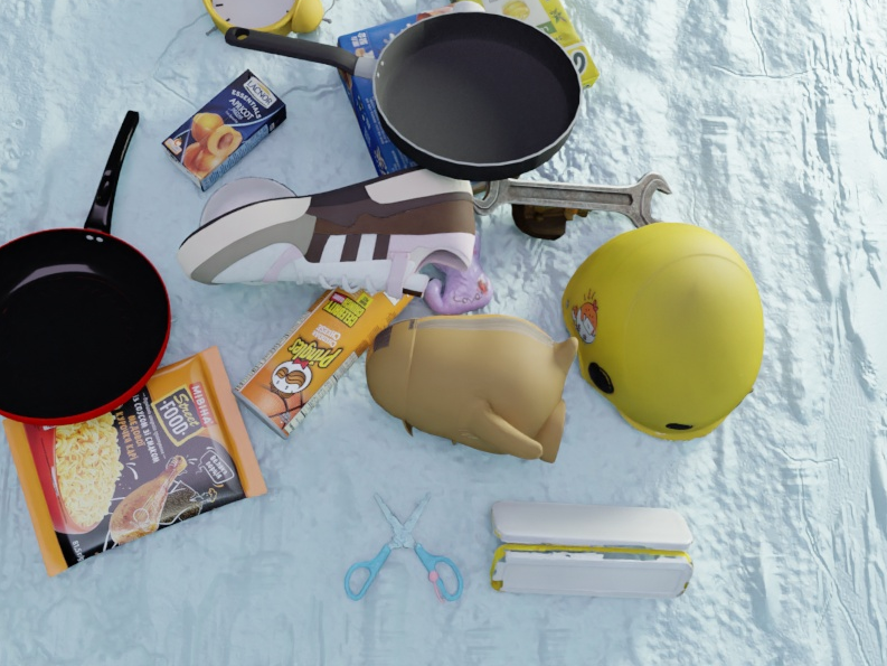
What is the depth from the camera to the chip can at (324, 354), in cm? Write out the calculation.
Edges: (408, 295), (279, 436)
Real span parallel to the image plane ~ 19.7 cm
Span in pixels = sqrt((408 - 279)**2 + (436 - 295)**2) = 191 px
Focal length ~ 1030 px
Depth = focal length * real span / span in pixels = 1030 * 19.7 / 191 = 106.2 cm
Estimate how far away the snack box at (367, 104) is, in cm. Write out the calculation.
Edges: (340, 47), (480, 6)
Real span parallel to the image plane ~ 16.3 cm
Span in pixels = sqrt((480 - 340)**2 + (47 - 6)**2) = 146 px
Depth = focal length * real span / span in pixels = 1030 * 16.3 / 146 = 115.0 cm
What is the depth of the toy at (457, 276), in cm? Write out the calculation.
Edges: (444, 250), (460, 314)
Real span parallel to the image plane ~ 7.1 cm
Span in pixels = sqrt((460 - 444)**2 + (314 - 250)**2) = 66 px
Depth = focal length * real span / span in pixels = 1030 * 7.1 / 66 = 110.8 cm
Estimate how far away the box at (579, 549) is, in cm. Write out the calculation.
Edges: (494, 551), (691, 560)
Real span parallel to the image plane ~ 20.4 cm
Span in pixels = sqrt((691 - 494)**2 + (560 - 551)**2) = 197 px
Depth = focal length * real span / span in pixels = 1030 * 20.4 / 197 = 106.7 cm
